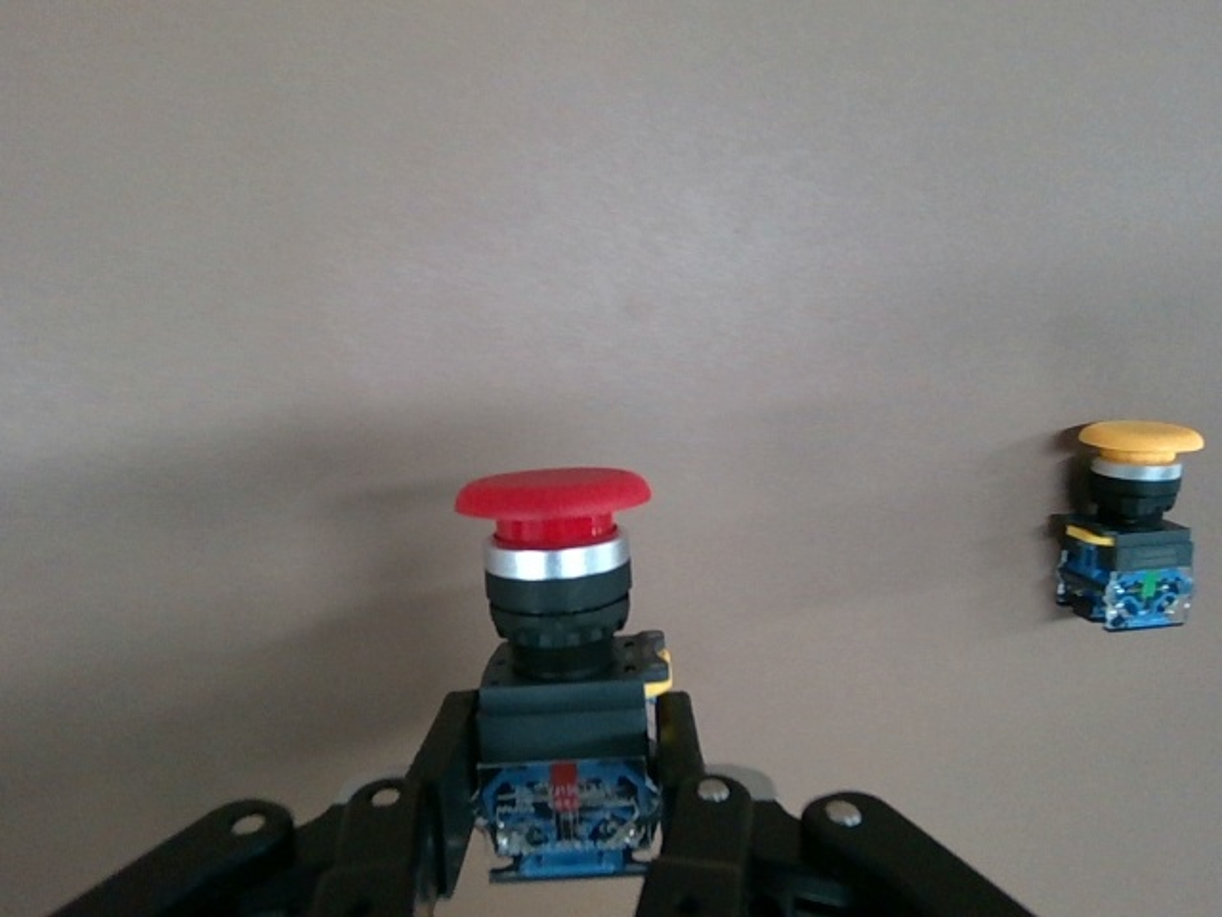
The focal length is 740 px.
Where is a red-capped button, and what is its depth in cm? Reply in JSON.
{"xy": [545, 507], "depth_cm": 13.9}
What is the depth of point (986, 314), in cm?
28.6
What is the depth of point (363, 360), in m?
0.257
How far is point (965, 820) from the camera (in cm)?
31.9
